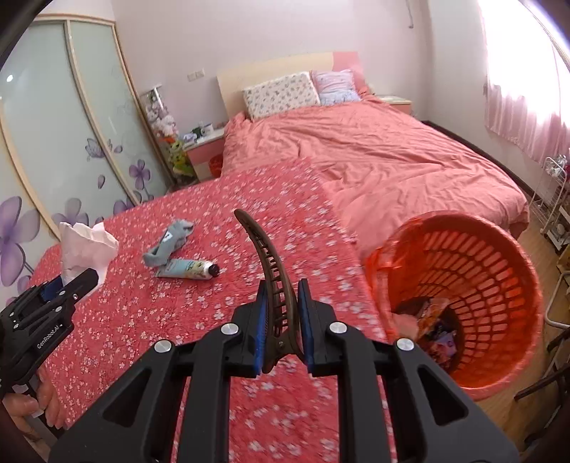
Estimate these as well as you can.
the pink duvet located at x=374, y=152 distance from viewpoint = 0.96 m
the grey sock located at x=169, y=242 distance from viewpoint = 0.30 m
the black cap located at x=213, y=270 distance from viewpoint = 0.26 m
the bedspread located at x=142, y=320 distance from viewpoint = 0.24 m
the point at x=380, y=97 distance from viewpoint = 1.91 m
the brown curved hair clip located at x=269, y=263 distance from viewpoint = 0.12 m
